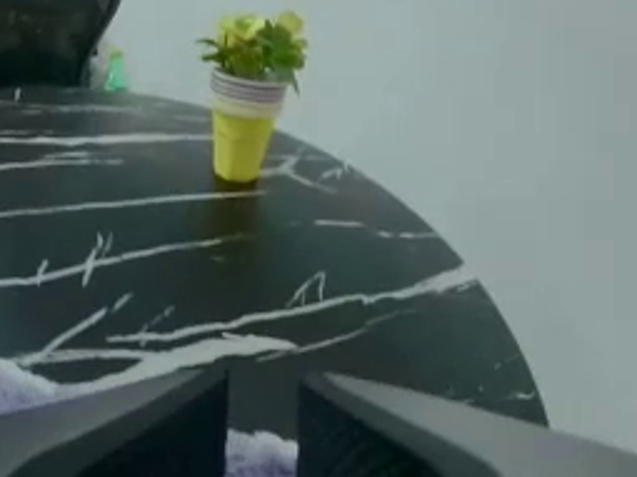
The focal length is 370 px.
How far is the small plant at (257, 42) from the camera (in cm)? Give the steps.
Actual size ≈ 8.6 cm
Opposite edges: (217, 34), (305, 52)
Size in the image = √((305 - 217)² + (52 - 34)²) = 90 px
Depth = focal length · actual size / size in the image = 370 · 8.6 / 90 = 35.4 cm
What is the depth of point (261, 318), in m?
0.230
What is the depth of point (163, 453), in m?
0.074
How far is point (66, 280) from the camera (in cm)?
22.3
